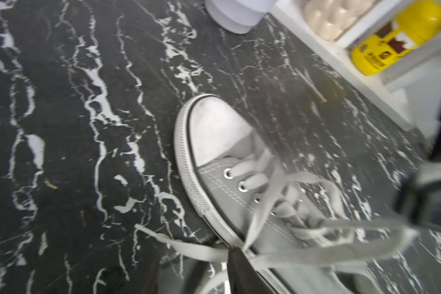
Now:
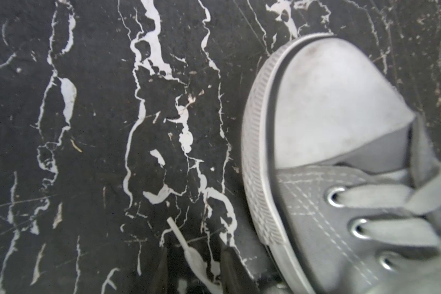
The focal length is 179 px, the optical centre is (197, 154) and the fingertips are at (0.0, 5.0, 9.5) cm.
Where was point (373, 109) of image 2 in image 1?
[234, 128]
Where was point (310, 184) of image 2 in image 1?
[215, 170]
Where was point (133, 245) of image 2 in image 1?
[113, 247]
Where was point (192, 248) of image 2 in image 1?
[161, 233]
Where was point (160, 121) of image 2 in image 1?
[118, 155]
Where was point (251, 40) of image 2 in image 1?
[170, 95]
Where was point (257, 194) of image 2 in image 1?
[190, 184]
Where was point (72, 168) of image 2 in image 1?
[50, 202]
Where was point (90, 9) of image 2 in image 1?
[46, 81]
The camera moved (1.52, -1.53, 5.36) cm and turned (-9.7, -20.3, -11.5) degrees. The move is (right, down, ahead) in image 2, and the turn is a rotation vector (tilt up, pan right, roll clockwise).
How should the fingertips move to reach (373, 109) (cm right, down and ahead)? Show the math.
Match in image 1: (234, 128)
Lens distortion: small
Without the rotation = (234, 128) rotated by (9.7, 20.3, 11.5) degrees = (321, 106)
Shift in x = 321 - 373 = -52 px
Pixels from centre = 321 - 197 = 124 px
Depth = (focal length * move right - pixels from centre * move ahead) / shift = (179 * 1.52 - 124 * 5.36) / (-52) = (272.08 - 664.64) / (-52) = -392.56 / (-52) = 7.5 cm
Right of the camera = (x - centre x) * depth / focal length = (373 - 197) * 7.5 / 179 = 7.4 cm
Down from the camera = (y - centre y) * depth / focal length = (109 - 154) * 7.5 / 179 = -1.9 cm
Offset = (right, down, depth) - fingertips = (7.4, -1.9, 7.5) - (0.0, 5.0, 9.5) = (7.4, -6.9, -2.0) cm
If I closed now, would that point be between the fingertips? no
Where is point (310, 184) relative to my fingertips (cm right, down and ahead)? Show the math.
Match in image 1: (215, 170)
Lens distortion: small
Without the rotation = (215, 170) rotated by (9.7, 20.3, 11.5) degrees = (283, 150)
Shift in y = 150 - 184 = -34 px
Pixels from centre = 150 - 154 = -4 px
Depth = (focal length * move down - pixels from centre * move ahead) / shift = (179 * (-1.53) - (-4) * 5.36) / (-34) = (-273.87 - (-21.44)) / (-34) = -252.43 / (-34) = 7.4 cm
Right of the camera = (x - centre x) * depth / focal length = (310 - 197) * 7.4 / 179 = 4.7 cm
Down from the camera = (y - centre y) * depth / focal length = (184 - 154) * 7.4 / 179 = 1.2 cm
Offset = (right, down, depth) - fingertips = (4.7, 1.2, 7.4) - (0.0, 5.0, 9.5) = (4.7, -3.8, -2.1) cm
If I closed now, would that point be between the fingertips? no
